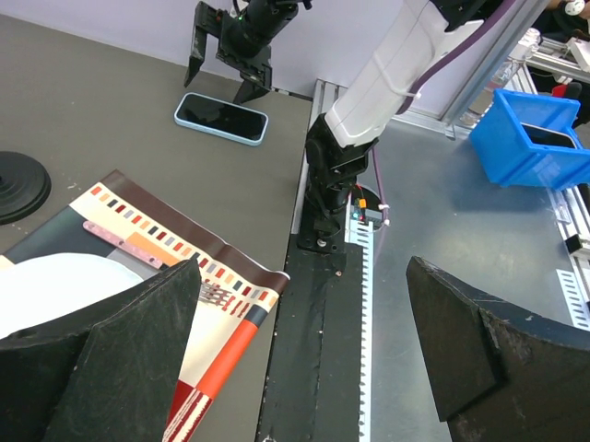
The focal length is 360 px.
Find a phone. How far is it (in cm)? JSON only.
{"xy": [199, 112], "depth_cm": 61.7}
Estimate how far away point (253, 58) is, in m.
0.57
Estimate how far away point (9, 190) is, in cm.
45.2
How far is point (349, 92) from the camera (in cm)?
42.1
